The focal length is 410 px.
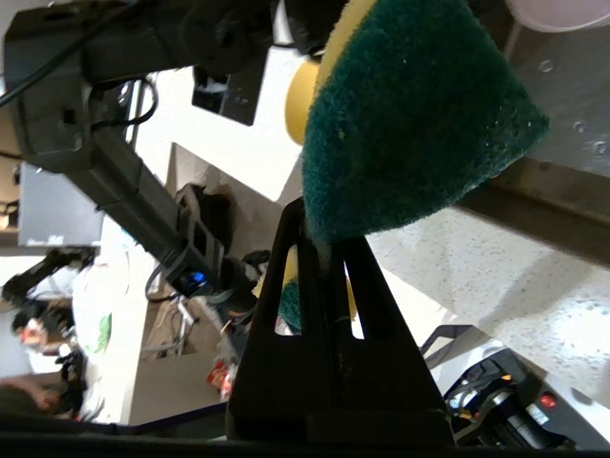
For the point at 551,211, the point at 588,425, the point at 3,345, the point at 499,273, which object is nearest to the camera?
the point at 499,273

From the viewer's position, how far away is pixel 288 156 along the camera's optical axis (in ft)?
2.198

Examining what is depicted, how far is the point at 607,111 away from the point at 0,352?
527.1 cm

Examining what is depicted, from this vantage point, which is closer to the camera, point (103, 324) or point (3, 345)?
point (103, 324)

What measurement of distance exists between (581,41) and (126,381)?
1503 millimetres

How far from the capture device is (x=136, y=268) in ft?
4.480

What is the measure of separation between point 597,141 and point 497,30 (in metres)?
0.200

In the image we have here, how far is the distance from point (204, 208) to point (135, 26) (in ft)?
6.947

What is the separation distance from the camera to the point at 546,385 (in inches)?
35.97

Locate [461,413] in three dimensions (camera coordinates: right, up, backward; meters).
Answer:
(0.404, -0.478, -1.078)

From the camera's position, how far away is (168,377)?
201.2 centimetres

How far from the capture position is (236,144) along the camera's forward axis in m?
0.804

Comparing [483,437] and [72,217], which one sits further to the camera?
[72,217]

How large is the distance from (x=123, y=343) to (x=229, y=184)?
1327 mm

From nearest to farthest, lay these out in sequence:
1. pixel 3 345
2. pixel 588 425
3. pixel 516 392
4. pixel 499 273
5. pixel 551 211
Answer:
1. pixel 499 273
2. pixel 551 211
3. pixel 588 425
4. pixel 516 392
5. pixel 3 345

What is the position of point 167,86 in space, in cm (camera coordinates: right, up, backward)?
(-37.9, 39.0, -109.5)

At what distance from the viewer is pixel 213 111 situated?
881mm

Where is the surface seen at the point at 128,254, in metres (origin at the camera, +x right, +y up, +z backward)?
(-0.642, -0.094, -1.441)

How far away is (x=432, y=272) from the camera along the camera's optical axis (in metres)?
0.448

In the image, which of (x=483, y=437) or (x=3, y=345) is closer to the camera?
(x=483, y=437)

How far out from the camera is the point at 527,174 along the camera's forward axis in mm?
582

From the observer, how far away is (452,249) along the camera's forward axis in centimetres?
43.1

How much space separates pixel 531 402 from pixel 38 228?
5.672 feet
